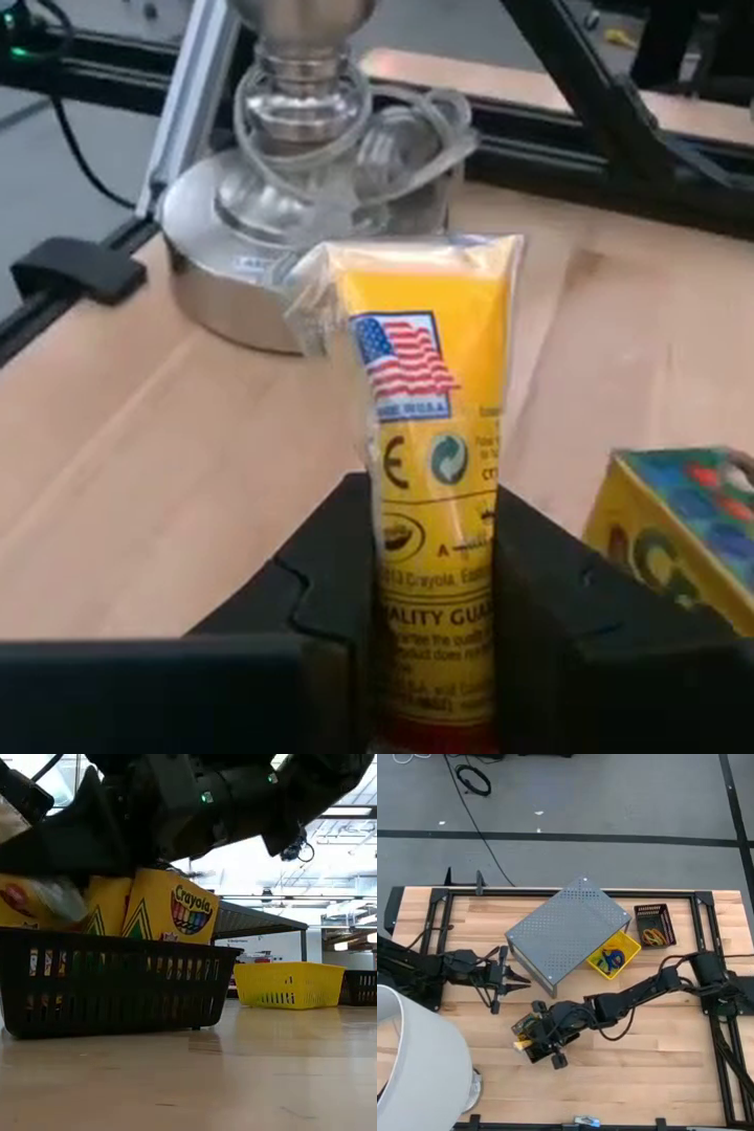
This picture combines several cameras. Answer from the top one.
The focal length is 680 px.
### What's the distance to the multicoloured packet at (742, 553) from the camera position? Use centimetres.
9.9cm.

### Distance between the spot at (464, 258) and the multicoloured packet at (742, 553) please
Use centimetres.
6.0cm.

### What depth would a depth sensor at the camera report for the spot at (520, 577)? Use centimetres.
7.5cm.

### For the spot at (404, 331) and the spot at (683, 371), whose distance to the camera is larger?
The spot at (683, 371).

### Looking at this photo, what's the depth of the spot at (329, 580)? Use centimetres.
6.9cm.

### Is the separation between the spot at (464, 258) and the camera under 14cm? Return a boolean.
True

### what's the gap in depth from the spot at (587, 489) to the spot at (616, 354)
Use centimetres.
5.3cm.

